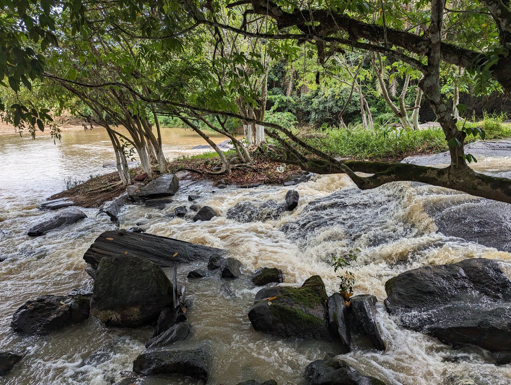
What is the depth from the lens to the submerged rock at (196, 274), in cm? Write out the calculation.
Opposite edges: (187, 274), (209, 272)
Actual size parallel to the image plane ~ 36.7 cm
Size in pixels = sqrt((209 - 187)**2 + (274 - 272)**2) = 22 px
Focal length ~ 290 px
Distance = focal length * actual size / size in pixels = 290 * 36.7 / 22 = 483.8 cm
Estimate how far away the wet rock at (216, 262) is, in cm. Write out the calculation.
Opposite edges: (218, 254), (210, 269)
Actual size parallel to the image plane ~ 28.8 cm
Size in pixels = sqrt((218 - 210)**2 + (269 - 254)**2) = 17 px
Distance = focal length * actual size / size in pixels = 290 * 28.8 / 17 = 491.3 cm
